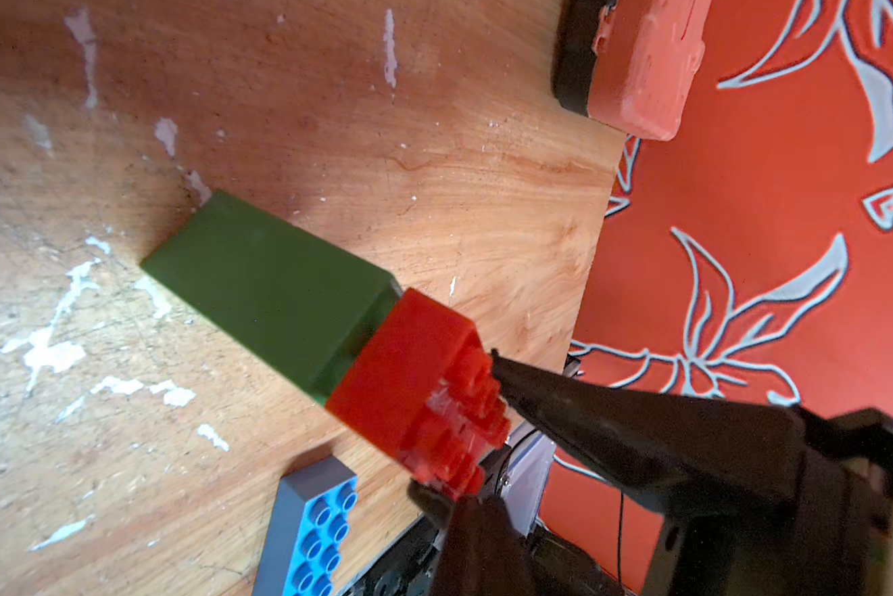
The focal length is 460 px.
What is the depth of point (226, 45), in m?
0.133
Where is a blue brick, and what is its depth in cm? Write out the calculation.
Location: (319, 491)
Edge pixels: (267, 533), (339, 551)
Span in the image = sqrt((339 - 267)^2 + (551 - 533)^2) = 74 px
Real span ≈ 3.6 cm
Distance = focal length * real span / span in the image = 460 * 3.6 / 74 = 22.4 cm
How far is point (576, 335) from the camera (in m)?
0.637
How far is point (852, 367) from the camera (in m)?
0.486
